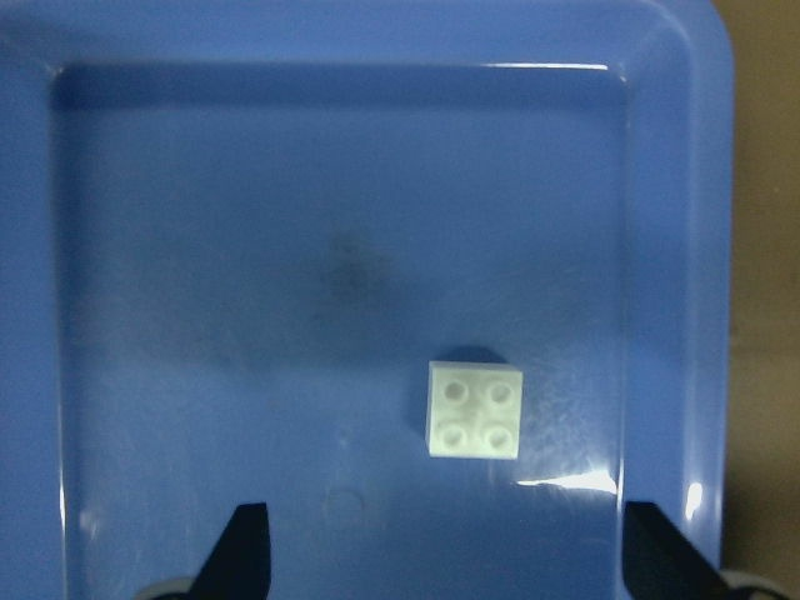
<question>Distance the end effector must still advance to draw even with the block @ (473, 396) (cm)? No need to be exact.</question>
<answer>The block @ (473, 396): 8cm.</answer>
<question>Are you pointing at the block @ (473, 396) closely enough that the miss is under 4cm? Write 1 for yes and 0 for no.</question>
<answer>1</answer>
